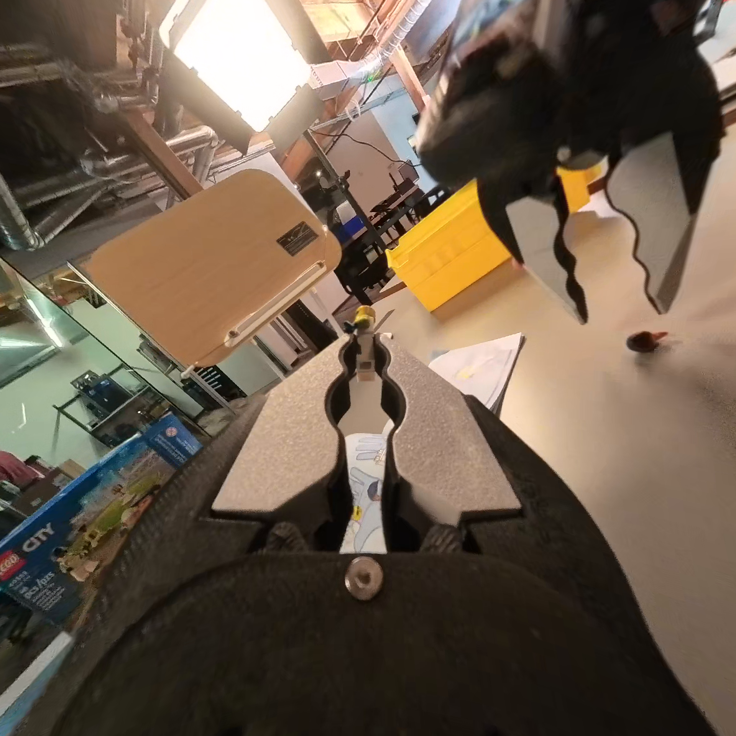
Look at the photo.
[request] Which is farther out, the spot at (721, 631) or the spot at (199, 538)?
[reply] The spot at (721, 631).
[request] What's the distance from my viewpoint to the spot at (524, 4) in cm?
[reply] 7.4 cm.
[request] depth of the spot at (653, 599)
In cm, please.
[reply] 11.3 cm.
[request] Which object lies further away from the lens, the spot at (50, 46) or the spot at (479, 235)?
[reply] The spot at (50, 46).
